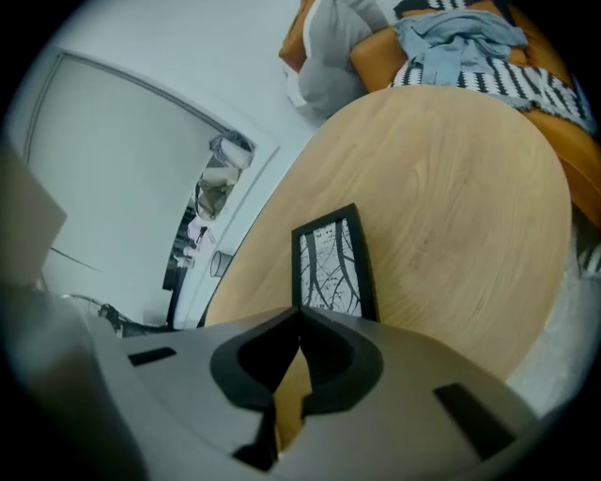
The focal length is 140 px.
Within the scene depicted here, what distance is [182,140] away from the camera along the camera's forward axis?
0.754 meters

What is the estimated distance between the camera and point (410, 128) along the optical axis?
0.149m

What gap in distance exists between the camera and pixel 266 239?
0.981 feet

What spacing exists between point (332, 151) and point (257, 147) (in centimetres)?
84.3

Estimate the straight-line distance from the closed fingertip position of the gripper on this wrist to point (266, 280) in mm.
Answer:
160

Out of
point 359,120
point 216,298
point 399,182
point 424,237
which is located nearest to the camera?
point 424,237

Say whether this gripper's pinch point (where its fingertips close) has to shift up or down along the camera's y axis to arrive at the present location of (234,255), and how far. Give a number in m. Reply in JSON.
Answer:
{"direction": "down", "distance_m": 0.106}

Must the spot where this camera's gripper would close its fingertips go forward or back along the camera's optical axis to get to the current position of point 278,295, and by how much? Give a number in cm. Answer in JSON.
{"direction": "forward", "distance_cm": 11.4}

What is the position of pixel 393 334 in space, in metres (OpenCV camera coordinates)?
(0.052, 0.054, 0.060)

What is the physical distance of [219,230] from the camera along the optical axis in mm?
1042

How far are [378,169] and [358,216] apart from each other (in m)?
0.079

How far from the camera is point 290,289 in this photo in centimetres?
20.8

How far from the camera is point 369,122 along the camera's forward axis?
8.17 inches

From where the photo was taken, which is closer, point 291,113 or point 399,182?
point 399,182

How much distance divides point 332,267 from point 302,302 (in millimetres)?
62

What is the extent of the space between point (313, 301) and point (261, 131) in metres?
1.057

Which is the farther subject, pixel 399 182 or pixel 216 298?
pixel 216 298

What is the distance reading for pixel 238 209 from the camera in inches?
40.85

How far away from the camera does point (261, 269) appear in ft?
0.906

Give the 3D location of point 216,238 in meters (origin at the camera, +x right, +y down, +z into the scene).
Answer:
(-0.671, 0.004, 1.058)

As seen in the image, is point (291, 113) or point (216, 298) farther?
point (291, 113)

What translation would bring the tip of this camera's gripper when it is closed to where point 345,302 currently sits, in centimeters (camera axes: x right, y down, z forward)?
(5.7, 1.7, 3.5)

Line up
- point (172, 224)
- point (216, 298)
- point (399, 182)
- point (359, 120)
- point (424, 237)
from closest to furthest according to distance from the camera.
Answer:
point (424, 237) → point (399, 182) → point (359, 120) → point (216, 298) → point (172, 224)

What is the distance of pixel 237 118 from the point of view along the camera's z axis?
0.692 meters

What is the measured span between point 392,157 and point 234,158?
979 millimetres

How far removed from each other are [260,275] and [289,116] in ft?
3.600

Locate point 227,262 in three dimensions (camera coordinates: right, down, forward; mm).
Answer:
(-591, 207, 1094)
